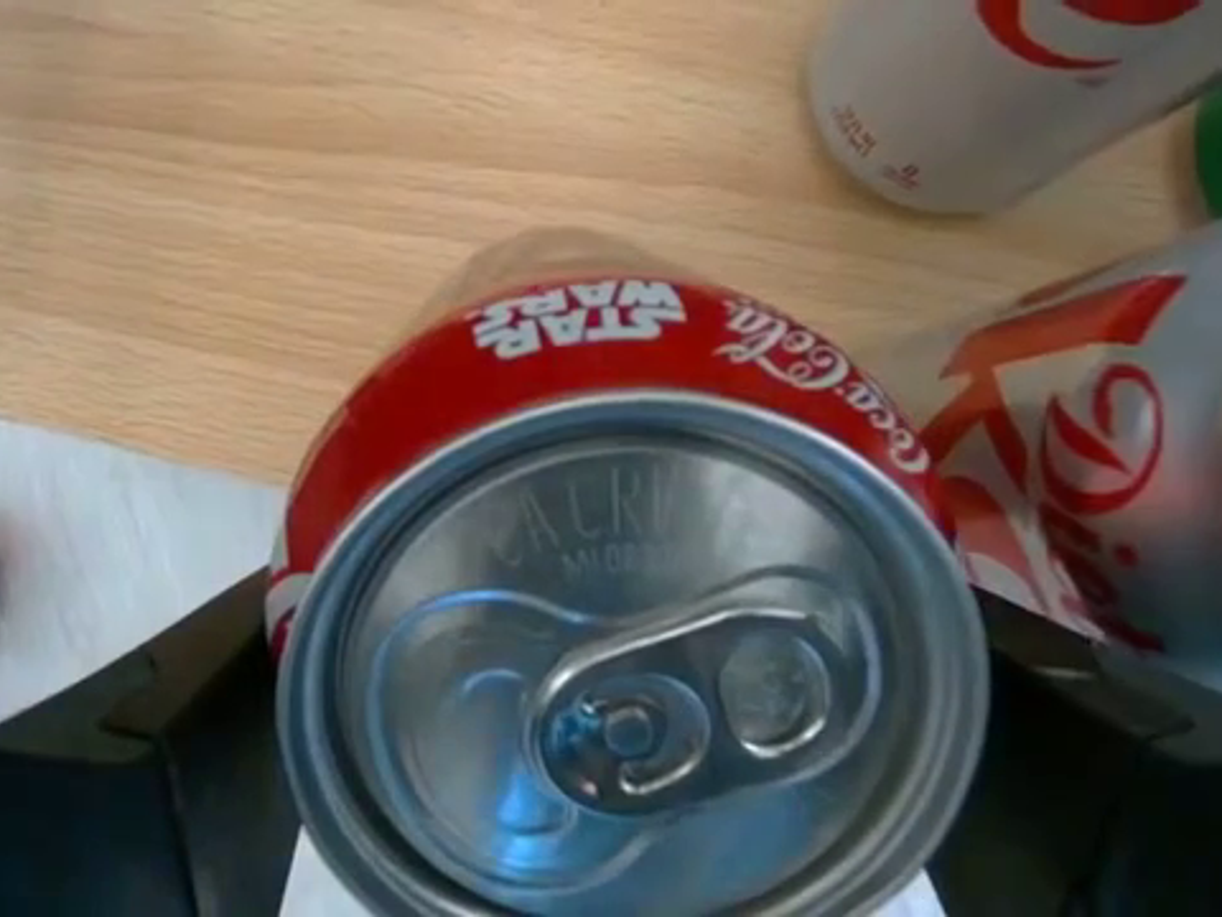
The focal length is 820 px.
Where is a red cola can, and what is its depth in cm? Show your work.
Position in the image: (627, 622)
Endpoints: (273, 573), (961, 573)
Size in pixels = 961 − 273 = 688 px
Real size ≈ 6.1 cm
Depth = focal length × real size / size in pixels = 820 × 6.1 / 688 = 7.3 cm
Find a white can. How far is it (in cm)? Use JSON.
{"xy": [971, 92], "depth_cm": 14.2}
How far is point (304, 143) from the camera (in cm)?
20.2
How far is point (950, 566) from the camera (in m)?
0.071
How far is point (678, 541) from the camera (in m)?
0.071
